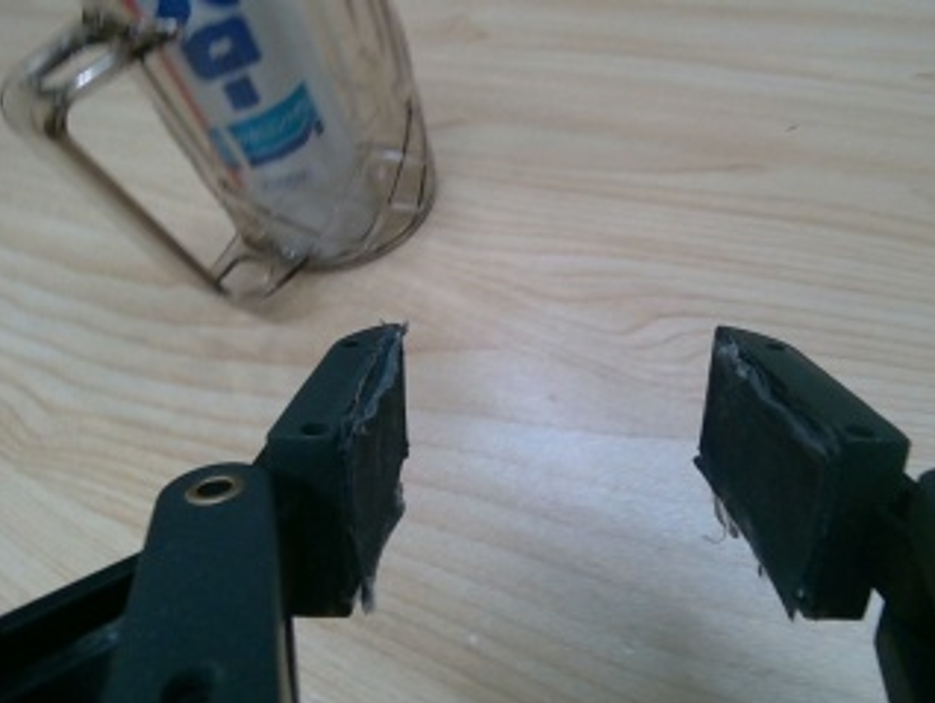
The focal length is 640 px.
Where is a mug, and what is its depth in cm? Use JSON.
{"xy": [277, 83], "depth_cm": 15.7}
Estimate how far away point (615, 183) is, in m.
0.21
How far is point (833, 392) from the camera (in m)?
0.08
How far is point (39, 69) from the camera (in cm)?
14.0
